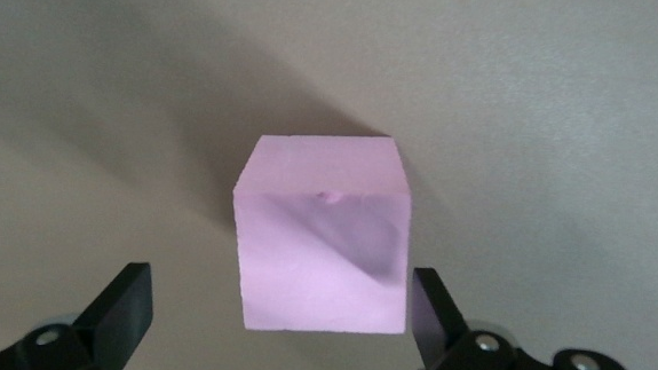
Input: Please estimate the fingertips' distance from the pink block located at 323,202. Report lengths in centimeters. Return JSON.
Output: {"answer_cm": 4.3}
